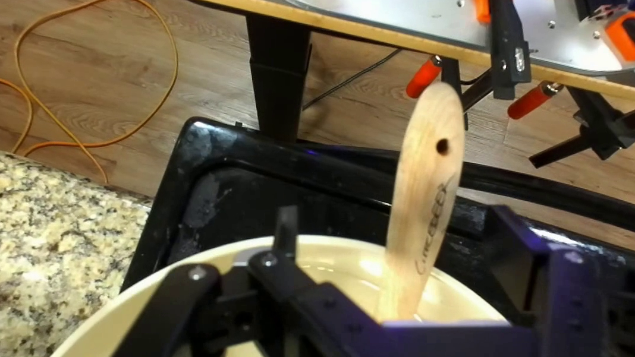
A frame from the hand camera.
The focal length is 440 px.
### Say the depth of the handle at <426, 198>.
6.1 inches

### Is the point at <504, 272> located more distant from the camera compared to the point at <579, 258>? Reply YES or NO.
YES

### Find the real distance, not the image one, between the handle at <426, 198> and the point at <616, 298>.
2.5 inches

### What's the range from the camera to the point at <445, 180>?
6.1 inches

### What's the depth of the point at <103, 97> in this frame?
48.3 inches

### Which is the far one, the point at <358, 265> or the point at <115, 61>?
The point at <115, 61>

